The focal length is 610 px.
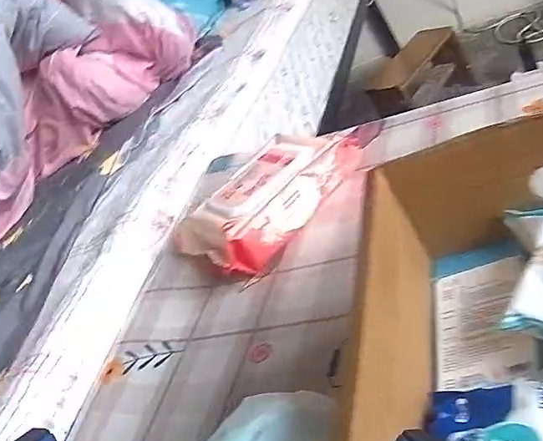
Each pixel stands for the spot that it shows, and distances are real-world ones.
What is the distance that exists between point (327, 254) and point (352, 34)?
123.8 centimetres

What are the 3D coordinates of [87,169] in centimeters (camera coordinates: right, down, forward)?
(-34.9, -10.1, 115.8)

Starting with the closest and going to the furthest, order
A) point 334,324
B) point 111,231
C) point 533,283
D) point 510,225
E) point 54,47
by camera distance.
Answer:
point 533,283, point 510,225, point 334,324, point 111,231, point 54,47

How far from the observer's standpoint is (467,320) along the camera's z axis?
0.407 meters

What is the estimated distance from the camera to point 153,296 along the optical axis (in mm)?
687

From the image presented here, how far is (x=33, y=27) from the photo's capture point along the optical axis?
1.113 metres

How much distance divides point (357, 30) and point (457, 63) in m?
0.303

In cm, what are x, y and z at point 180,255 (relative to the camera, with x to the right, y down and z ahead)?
(-10.5, 4.0, 72.5)

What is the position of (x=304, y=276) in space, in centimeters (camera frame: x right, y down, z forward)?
(3.1, 5.2, 58.7)

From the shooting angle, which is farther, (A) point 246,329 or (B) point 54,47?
(B) point 54,47

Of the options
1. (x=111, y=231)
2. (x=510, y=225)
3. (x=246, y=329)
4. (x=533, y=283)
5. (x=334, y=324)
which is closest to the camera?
(x=533, y=283)

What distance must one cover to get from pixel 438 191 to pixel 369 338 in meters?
0.154

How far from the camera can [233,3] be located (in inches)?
58.65

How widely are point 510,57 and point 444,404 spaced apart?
60.04 inches

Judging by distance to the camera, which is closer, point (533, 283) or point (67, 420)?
point (533, 283)

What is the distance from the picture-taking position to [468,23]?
1.948m

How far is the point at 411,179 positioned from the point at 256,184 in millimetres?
247

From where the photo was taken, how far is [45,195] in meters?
1.220

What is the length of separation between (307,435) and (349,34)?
4.921 feet

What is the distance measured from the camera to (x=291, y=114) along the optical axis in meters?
1.210

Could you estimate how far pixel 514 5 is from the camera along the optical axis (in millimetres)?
1861

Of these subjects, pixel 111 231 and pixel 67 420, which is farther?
pixel 111 231

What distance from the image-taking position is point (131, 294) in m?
0.701
